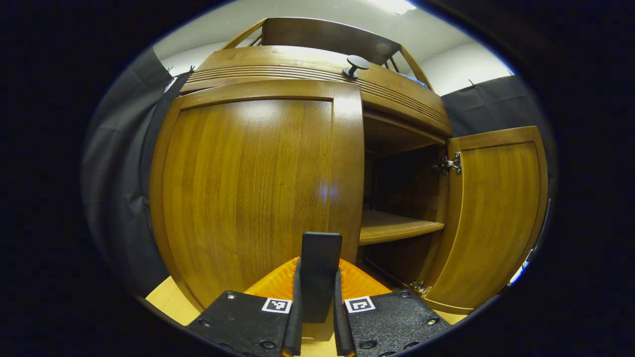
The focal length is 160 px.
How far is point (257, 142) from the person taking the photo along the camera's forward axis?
14.4cm

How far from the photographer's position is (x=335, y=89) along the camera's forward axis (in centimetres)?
15.6

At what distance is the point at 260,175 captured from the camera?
144 mm

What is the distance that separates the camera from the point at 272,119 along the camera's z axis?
5.77 inches

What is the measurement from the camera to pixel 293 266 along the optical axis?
4.44 inches

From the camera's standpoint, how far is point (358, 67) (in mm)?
166

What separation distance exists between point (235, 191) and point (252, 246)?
0.066m

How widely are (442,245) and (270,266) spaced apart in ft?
1.152

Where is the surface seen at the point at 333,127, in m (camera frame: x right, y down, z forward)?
(0.018, -0.062, 0.155)

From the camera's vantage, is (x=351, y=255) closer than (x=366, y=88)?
Yes

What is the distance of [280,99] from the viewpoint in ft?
0.484

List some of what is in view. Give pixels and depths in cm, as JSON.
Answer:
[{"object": "matt dark handle", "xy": [320, 275], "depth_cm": 9.9}, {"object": "shoe cabinet", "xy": [258, 173], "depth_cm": 14.4}]

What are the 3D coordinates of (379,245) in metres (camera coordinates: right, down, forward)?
(0.228, 0.266, 0.493)

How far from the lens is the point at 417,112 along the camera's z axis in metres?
0.213

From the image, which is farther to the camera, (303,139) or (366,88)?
(366,88)

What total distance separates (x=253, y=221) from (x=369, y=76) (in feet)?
0.920

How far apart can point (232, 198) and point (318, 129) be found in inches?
4.54
